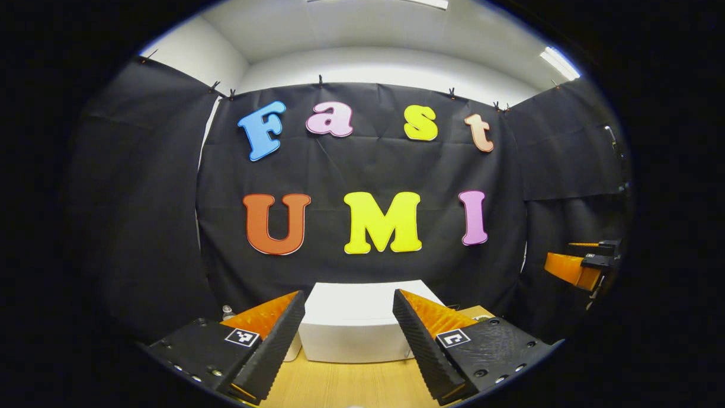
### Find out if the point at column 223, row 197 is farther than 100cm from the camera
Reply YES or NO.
NO.

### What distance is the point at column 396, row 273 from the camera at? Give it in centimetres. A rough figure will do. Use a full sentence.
The range from the camera to the point at column 396, row 273 is 76cm.

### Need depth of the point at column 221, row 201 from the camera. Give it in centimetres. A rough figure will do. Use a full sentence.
The range from the camera to the point at column 221, row 201 is 66cm.

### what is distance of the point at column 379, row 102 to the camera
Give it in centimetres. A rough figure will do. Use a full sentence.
The depth of the point at column 379, row 102 is 82cm.

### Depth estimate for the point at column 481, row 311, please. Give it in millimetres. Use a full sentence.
The point at column 481, row 311 appears at a camera distance of 592mm.

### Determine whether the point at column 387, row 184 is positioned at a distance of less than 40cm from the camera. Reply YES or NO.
NO.

